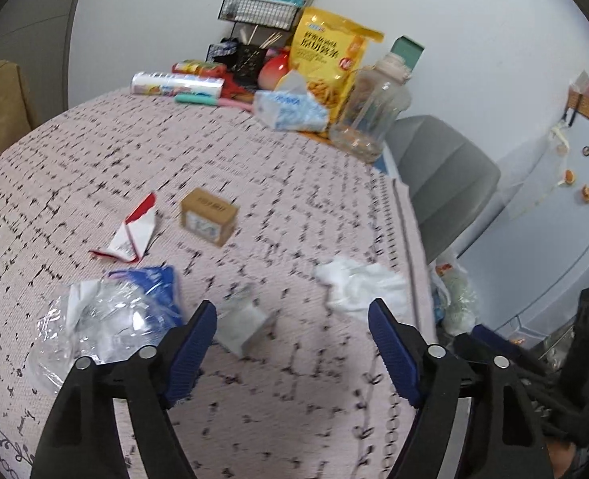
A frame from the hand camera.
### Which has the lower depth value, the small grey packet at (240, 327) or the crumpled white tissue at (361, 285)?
small grey packet

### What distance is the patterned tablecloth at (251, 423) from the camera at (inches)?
4.9

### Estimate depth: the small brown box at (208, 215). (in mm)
191

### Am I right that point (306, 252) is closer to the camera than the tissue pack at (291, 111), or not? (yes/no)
yes

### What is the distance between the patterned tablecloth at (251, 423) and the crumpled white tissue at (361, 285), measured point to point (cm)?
13.6

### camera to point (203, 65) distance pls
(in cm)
41.8

